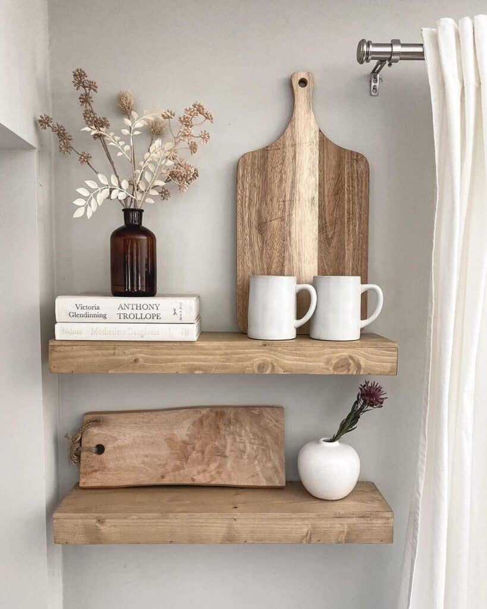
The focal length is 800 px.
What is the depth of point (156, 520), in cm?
128.7
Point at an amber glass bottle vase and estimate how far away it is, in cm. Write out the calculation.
Location: (133, 257)
Opposite edges: (131, 207), (134, 295)
Size in pixels = sqrt((134 - 131)**2 + (295 - 207)**2) = 88 px
Real size ~ 14.3 cm
Depth = focal length * real size / size in pixels = 800 * 14.3 / 88 = 130.0 cm
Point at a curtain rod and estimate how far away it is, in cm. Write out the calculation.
Location: (386, 56)
Opposite edges: (358, 62), (423, 46)
Size in pixels = sqrt((423 - 358)**2 + (62 - 46)**2) = 67 px
Real size ~ 10.9 cm
Depth = focal length * real size / size in pixels = 800 * 10.9 / 67 = 130.1 cm
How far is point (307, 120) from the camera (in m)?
1.385
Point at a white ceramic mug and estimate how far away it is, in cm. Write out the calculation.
Location: (276, 307)
Opposite edges: (263, 339), (288, 276)
Size in pixels = sqrt((288 - 263)**2 + (339 - 276)**2) = 68 px
Real size ~ 10.9 cm
Depth = focal length * real size / size in pixels = 800 * 10.9 / 68 = 128.2 cm
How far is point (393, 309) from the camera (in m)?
1.418
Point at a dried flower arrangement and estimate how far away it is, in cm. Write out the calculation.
Location: (153, 159)
Opposite edges: (40, 126), (206, 143)
Size in pixels = sqrt((206 - 40)**2 + (143 - 126)**2) = 167 px
Real size ~ 27.8 cm
Depth = focal length * real size / size in pixels = 800 * 27.8 / 167 = 133.2 cm
